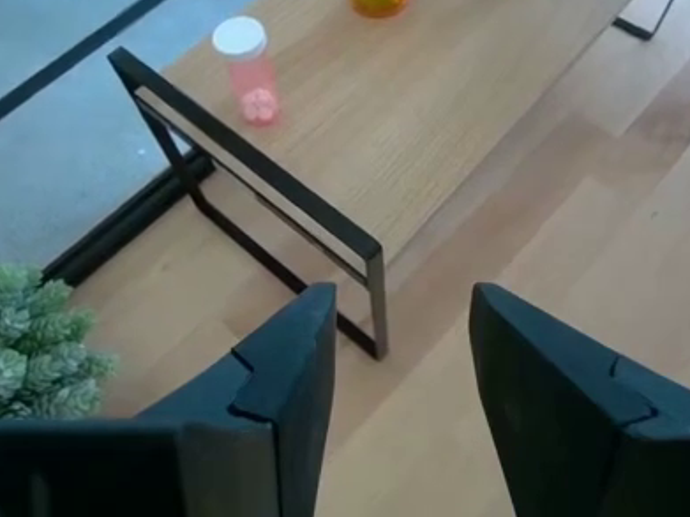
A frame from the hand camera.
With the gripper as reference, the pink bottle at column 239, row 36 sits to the left.
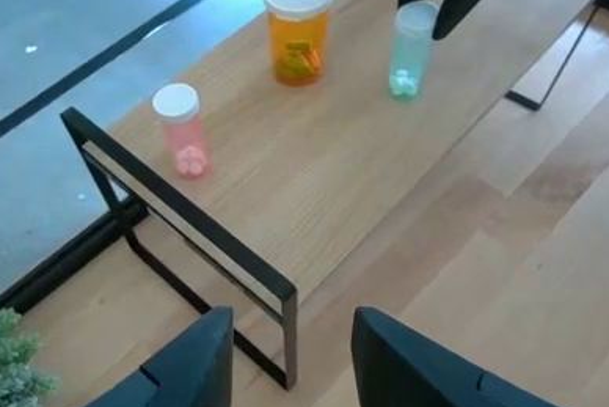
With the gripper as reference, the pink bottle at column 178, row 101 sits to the left.
